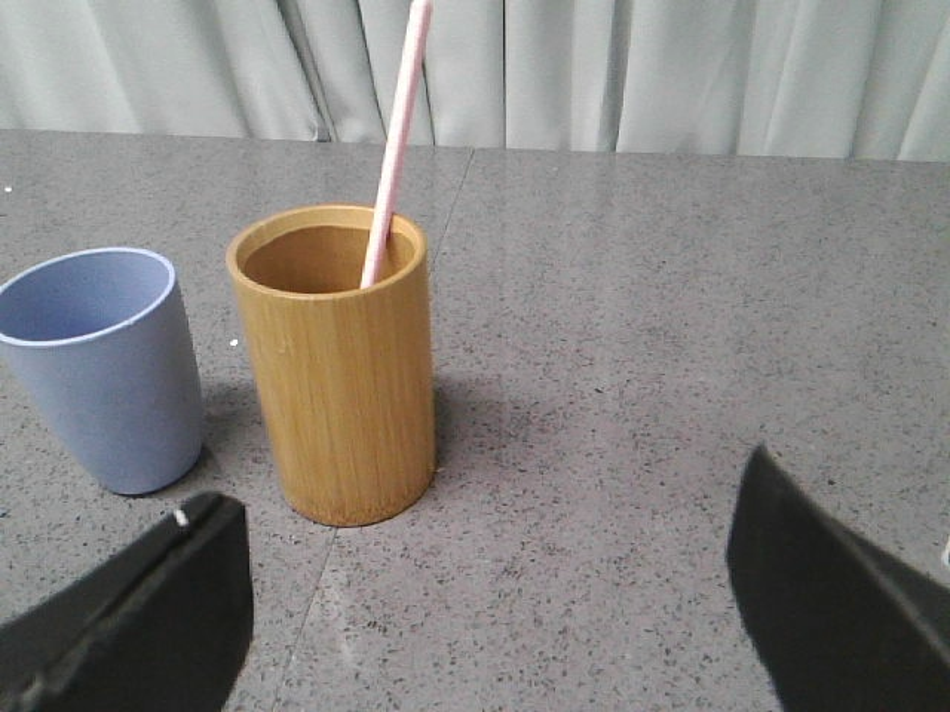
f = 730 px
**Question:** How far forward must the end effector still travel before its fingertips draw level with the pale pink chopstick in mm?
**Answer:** That'd be 220 mm.

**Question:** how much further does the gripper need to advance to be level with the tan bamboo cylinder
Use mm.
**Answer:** 169 mm or so.

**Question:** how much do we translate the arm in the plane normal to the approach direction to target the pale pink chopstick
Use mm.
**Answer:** 25 mm left and 84 mm up should do it.

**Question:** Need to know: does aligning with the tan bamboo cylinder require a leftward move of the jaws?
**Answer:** yes

